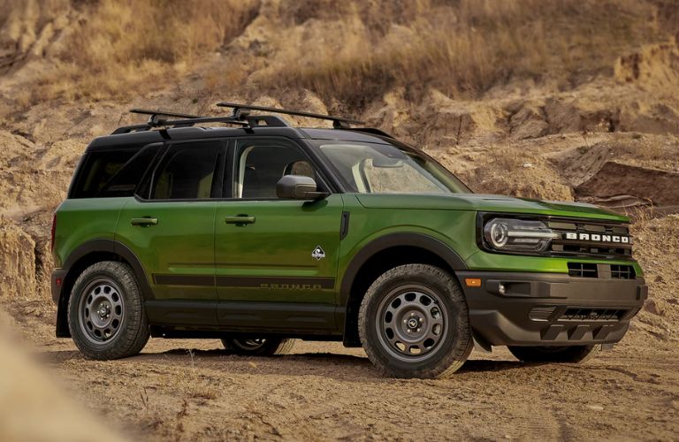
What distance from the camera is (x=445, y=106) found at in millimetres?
24547

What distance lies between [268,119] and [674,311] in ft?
25.4

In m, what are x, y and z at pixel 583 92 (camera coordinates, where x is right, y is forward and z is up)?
(4.84, 23.97, 2.56)

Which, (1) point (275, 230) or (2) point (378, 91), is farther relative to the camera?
(2) point (378, 91)

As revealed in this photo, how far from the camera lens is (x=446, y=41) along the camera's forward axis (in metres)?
26.6

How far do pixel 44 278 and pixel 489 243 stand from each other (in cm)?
1328

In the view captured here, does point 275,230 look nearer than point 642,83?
Yes

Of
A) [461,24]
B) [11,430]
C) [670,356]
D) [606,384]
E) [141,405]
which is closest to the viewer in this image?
[11,430]

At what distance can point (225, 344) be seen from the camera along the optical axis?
11.9 metres

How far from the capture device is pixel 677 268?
55.9ft

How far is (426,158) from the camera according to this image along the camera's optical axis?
34.2ft

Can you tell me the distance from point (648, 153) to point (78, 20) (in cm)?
1619

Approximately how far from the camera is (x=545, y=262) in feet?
28.0

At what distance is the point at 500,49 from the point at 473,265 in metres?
18.3

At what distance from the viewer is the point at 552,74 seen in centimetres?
2498

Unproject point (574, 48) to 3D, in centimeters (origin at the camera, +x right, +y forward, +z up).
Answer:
(497, 2553, 366)

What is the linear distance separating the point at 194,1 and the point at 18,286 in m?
13.2

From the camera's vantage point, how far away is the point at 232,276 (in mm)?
9664

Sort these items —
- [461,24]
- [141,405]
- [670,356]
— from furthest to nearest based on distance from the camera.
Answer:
[461,24], [670,356], [141,405]

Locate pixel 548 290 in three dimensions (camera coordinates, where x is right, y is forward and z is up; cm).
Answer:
(147, 846, -49)

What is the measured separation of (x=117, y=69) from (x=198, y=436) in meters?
23.5

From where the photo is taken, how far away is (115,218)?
10547 millimetres

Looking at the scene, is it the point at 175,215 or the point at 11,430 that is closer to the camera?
the point at 11,430
